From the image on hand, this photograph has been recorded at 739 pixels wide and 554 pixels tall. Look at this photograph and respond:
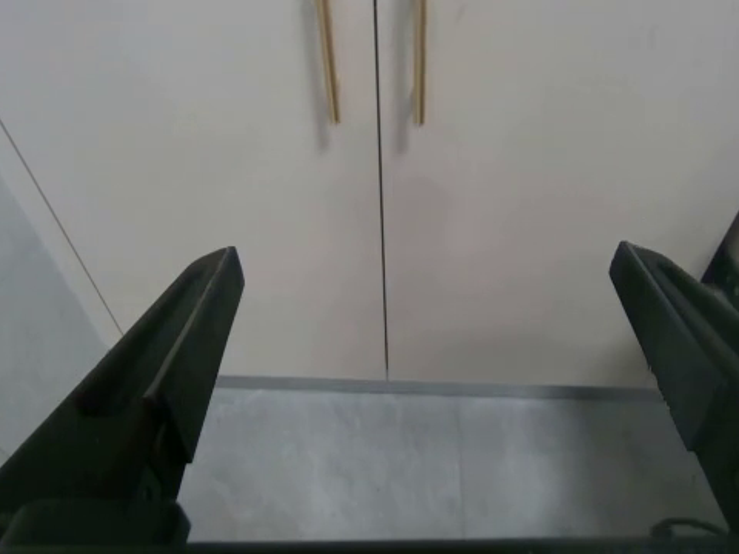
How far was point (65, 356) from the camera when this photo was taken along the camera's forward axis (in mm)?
722

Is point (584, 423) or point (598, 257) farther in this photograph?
point (584, 423)

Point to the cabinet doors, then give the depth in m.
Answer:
[179, 170], 0.582 m

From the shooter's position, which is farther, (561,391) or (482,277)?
(561,391)

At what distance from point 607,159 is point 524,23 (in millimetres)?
178

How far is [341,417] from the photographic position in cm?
93.8

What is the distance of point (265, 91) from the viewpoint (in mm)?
511

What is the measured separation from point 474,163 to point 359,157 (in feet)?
0.42

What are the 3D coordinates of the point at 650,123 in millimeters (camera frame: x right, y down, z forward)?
(289, -158, 505)

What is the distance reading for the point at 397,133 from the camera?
534 mm

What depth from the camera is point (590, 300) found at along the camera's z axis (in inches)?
27.20

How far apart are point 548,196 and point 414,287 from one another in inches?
8.49

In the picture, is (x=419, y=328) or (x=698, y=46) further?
(x=419, y=328)

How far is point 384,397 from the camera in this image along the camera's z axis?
3.171 ft

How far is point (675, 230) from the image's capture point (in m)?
0.60

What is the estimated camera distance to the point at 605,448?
866mm

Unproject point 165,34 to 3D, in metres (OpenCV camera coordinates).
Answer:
(-0.189, -0.226, 0.479)

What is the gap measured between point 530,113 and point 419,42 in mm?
143
